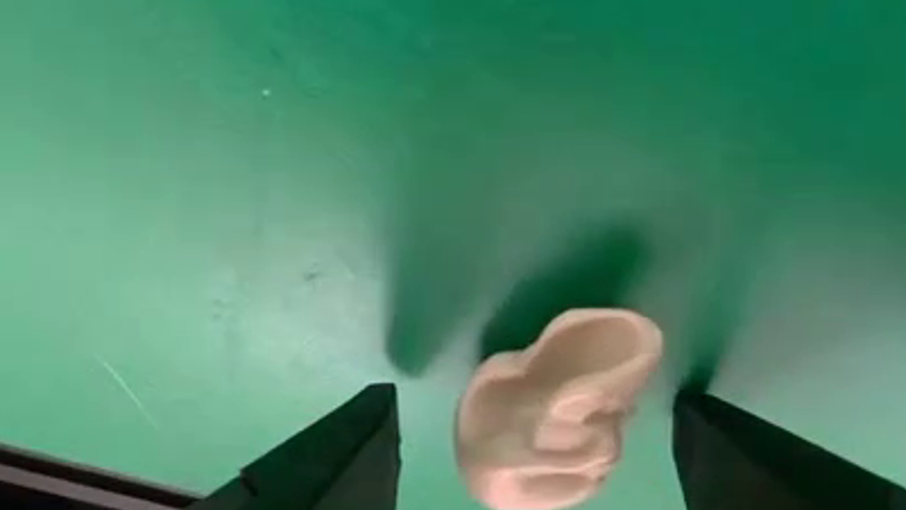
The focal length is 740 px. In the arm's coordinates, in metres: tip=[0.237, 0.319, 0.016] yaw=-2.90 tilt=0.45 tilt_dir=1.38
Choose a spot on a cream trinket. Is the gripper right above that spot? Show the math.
Cream trinket: pixel (558, 409)
Going straight down, the gripper lands at: (547, 418)
Offset right in the picture ≈ 0.002 m
Offset up in the picture ≈ 0.016 m
Picture right, in the arm's axes = (cos(yaw), sin(yaw)) = (cos(-2.90), sin(-2.90)) = (-0.971, -0.239)
Picture up, in the arm's axes = (-sin(yaw), cos(yaw)) = (0.239, -0.971)
Move = offset right · picture right + offset up · picture up = 0.002 · (-0.971, -0.239) + 0.016 · (0.239, -0.971) = (0.002, -0.016) m
New position = tip + move = (0.237, 0.319) + (0.002, -0.016) = (0.239, 0.303) m
Distance to move = √(0.002² + (-0.016)²) = 0.016 m
Lined up (within 0.02 m)? 0.016 < 0.02, so yes
